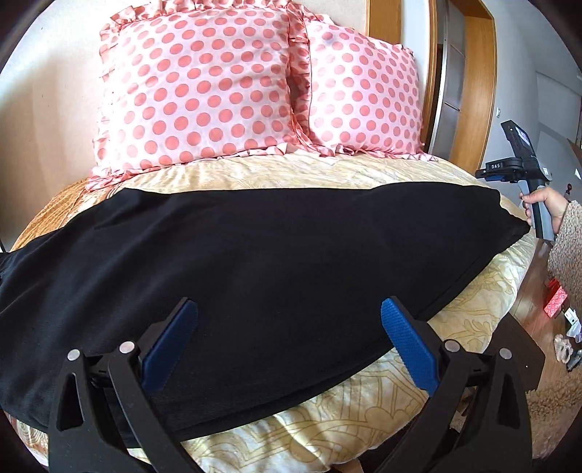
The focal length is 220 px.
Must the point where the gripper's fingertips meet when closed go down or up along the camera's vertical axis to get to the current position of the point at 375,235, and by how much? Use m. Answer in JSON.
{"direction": "up", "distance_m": 0.036}

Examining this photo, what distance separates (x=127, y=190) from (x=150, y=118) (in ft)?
0.729

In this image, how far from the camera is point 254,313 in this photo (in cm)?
14.1

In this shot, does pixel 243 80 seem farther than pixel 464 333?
Yes

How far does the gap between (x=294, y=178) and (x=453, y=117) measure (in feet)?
6.020

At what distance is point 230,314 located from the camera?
138 millimetres

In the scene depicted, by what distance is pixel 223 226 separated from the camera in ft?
0.690

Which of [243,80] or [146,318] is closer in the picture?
[146,318]

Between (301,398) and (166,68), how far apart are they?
0.544 m

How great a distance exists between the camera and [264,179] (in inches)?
13.30

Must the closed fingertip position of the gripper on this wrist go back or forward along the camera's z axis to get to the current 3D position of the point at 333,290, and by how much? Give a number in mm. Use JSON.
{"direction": "forward", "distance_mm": 29}

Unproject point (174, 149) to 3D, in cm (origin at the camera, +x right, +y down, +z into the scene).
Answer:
(-23.1, -17.5, 37.6)

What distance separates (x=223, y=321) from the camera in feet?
0.435

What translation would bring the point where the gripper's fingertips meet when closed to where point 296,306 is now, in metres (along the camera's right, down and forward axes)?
(0.004, 0.012, 0.017)

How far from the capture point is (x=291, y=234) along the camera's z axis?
8.42 inches

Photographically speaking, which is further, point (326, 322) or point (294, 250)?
point (294, 250)

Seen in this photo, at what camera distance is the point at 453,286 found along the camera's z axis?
159mm

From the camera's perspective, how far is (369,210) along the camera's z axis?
0.258 metres

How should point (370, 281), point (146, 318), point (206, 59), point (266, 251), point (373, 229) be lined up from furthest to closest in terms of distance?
point (206, 59)
point (373, 229)
point (266, 251)
point (370, 281)
point (146, 318)

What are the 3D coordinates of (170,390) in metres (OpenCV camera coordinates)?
(-0.065, 0.083, 0.087)

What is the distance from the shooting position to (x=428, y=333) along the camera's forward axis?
7.3 cm

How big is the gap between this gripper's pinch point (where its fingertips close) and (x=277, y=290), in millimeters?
29

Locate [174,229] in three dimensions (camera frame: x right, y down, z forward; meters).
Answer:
(-0.110, -0.008, 0.192)

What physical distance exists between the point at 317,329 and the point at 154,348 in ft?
0.323

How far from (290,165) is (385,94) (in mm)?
354

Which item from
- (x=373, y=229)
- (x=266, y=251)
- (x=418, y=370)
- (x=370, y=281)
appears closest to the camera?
(x=418, y=370)

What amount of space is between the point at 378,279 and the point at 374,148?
48.8 centimetres
